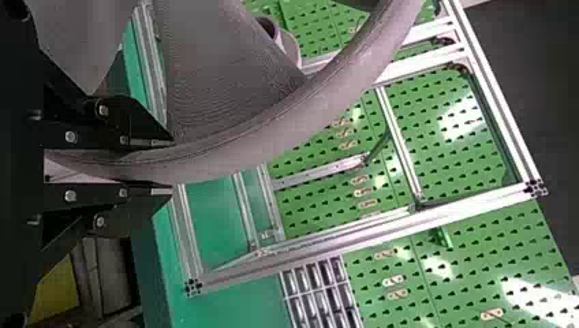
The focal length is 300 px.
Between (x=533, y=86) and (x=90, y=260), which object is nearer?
(x=90, y=260)

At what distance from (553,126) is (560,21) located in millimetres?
497

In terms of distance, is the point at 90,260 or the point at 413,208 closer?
the point at 413,208

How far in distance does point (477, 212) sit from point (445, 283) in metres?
0.914

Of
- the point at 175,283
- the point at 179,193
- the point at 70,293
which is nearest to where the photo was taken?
the point at 175,283

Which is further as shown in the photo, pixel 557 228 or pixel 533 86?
pixel 533 86

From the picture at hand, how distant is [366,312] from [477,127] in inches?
33.30

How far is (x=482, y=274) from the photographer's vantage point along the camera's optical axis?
1080mm

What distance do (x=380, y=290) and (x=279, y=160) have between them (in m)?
0.634

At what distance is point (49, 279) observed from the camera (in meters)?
1.040

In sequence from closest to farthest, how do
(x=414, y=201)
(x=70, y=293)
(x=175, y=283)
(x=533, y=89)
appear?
(x=175, y=283) < (x=414, y=201) < (x=70, y=293) < (x=533, y=89)

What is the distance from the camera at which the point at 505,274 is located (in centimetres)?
107.3

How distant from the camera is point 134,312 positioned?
3.360 ft

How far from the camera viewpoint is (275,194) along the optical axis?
1.197 m

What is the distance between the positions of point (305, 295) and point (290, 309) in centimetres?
6.7

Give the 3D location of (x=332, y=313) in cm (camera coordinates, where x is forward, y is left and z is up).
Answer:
(95.5, -13.5, -47.8)

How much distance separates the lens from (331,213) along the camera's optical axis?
116.8 cm

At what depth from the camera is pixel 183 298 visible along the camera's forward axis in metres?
0.341

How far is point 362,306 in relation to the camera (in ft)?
3.593

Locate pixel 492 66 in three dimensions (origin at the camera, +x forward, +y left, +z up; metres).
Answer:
(1.289, -0.889, 0.444)

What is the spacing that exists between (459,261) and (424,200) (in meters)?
0.547

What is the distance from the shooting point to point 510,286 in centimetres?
106.5

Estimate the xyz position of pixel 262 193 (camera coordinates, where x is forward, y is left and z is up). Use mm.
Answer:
(1157, 110, -105)
